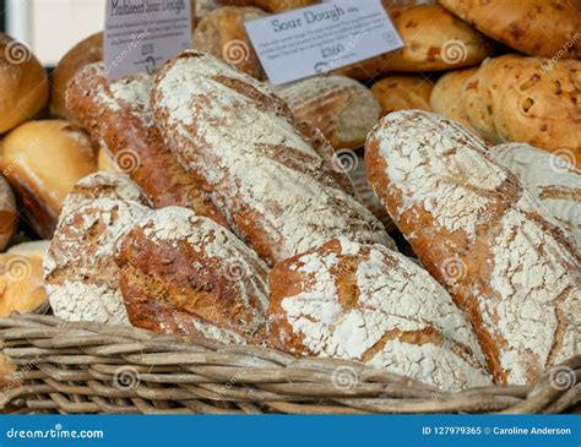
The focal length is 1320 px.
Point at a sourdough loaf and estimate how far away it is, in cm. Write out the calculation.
Location: (255, 159)
Opposite edges: (164, 69), (390, 243)
Apparent size = √((390 − 164)² + (243 − 69)²) = 285 px
Physical size ≈ 26.0 cm
Distance from the camera = focal length × physical size ÷ apparent size = 1320 × 26.0 ÷ 285 = 120.4 cm
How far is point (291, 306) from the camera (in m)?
1.032
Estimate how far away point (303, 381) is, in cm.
97.7
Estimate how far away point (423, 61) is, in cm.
151.9
